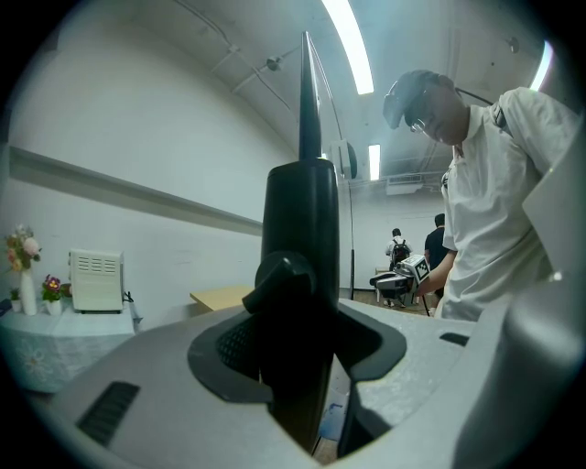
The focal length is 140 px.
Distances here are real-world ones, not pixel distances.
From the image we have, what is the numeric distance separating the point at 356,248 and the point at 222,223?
3809 mm

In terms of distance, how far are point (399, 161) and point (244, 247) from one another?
13.418 ft

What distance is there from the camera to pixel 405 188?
3107mm

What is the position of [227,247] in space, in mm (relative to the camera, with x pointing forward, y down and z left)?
(1397, 158, 720)

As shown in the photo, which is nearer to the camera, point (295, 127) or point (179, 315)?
point (179, 315)

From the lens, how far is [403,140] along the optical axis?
218.6 centimetres

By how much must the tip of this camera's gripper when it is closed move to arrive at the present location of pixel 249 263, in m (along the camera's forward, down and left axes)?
(1.550, 0.325, 0.570)

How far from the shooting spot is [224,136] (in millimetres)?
1260

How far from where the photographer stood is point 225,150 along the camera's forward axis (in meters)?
1.295

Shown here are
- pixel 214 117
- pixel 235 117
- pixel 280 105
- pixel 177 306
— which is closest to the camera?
pixel 177 306

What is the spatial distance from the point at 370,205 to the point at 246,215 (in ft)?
12.807

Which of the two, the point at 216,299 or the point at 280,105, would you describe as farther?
the point at 280,105

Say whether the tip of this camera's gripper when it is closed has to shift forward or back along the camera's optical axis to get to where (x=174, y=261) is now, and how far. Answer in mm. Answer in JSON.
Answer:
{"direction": "forward", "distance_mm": 807}

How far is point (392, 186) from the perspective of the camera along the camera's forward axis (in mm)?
3193

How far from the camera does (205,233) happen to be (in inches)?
46.53

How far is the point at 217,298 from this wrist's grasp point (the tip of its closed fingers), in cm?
121.2

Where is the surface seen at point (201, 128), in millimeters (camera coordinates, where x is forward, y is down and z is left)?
(1011, -1022, 906)

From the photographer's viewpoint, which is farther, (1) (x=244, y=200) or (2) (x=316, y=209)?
(1) (x=244, y=200)

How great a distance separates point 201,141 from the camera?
3.414 feet

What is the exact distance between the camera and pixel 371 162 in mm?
2317

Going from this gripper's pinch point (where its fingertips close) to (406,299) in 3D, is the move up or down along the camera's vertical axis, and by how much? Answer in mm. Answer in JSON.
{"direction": "down", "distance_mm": 165}

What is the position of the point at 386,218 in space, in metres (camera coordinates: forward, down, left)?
(3.749, -0.445, -2.802)

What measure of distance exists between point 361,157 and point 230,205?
317.1 cm

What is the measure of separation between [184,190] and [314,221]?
52.30 inches

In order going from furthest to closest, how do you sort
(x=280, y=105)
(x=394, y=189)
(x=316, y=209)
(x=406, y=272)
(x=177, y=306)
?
(x=394, y=189) > (x=280, y=105) > (x=177, y=306) > (x=406, y=272) > (x=316, y=209)

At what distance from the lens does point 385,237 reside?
3.699m

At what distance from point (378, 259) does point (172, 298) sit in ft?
14.719
